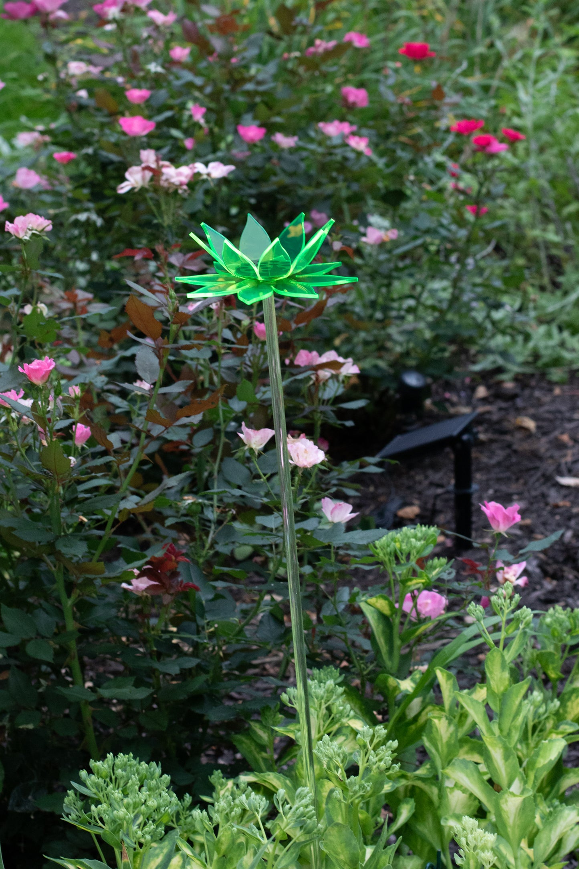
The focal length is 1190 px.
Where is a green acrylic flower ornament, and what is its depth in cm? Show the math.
Location: (266, 264)
Edge pixels: (175, 278), (338, 262)
Apparent span = √((338 - 175)² + (278 - 262)²) = 164 px
Real span ≈ 13.2 cm
Distance from the camera = focal length · real span / apparent span = 1190 · 13.2 / 164 = 95.8 cm
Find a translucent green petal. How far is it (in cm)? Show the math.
Location: (311, 247)
Edge pixels: (293, 272), (332, 221)
Apparent span = √((332 - 293)² + (272 - 221)²) = 64 px
Real span ≈ 5.3 cm
Distance from the camera = focal length · real span / apparent span = 1190 · 5.3 / 64 = 98.5 cm
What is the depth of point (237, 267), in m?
0.953
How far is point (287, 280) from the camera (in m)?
0.959
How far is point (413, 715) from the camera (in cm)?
147.8
